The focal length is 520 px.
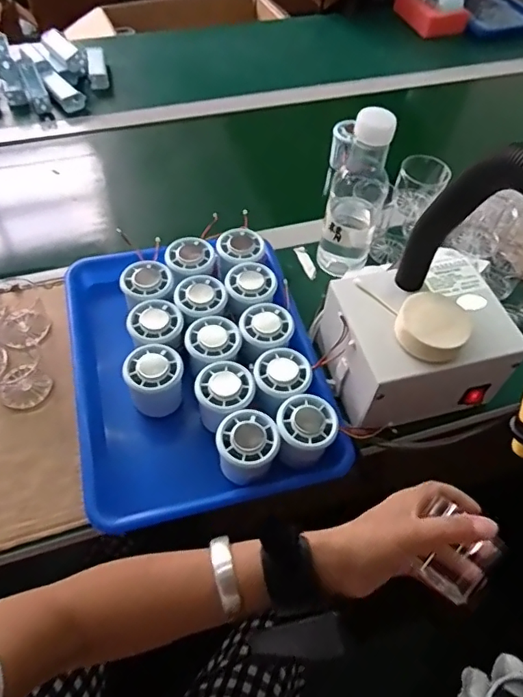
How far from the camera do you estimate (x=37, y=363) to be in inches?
22.13

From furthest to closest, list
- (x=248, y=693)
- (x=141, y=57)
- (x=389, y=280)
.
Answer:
(x=141, y=57)
(x=248, y=693)
(x=389, y=280)

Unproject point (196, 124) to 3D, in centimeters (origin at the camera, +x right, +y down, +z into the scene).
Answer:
(-11.0, -37.8, 87.5)

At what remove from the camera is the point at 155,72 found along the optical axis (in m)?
1.021

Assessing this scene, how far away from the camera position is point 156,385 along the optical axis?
497 mm

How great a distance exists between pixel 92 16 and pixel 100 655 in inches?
49.33

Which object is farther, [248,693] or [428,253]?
[248,693]

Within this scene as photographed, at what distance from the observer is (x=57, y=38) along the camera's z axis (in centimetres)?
92.6

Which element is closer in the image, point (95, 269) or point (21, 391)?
point (21, 391)

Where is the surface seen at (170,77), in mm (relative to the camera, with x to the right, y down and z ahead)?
(-180, -536, 1025)

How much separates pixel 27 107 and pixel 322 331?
0.667 metres

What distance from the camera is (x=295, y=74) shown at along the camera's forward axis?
3.519 feet

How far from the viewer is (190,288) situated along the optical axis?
1.872 feet

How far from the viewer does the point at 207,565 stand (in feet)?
1.227

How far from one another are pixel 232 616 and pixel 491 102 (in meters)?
1.195

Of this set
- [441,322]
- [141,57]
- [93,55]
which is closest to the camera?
[441,322]

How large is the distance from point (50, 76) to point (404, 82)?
24.88 inches

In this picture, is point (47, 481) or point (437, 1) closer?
point (47, 481)

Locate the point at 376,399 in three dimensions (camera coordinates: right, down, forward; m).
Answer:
(0.106, 0.047, 0.477)

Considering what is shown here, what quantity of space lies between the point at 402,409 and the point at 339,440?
71mm

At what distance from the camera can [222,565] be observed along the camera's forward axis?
378mm

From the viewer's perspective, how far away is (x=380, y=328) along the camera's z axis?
0.493 meters

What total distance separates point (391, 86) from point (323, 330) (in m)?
0.605
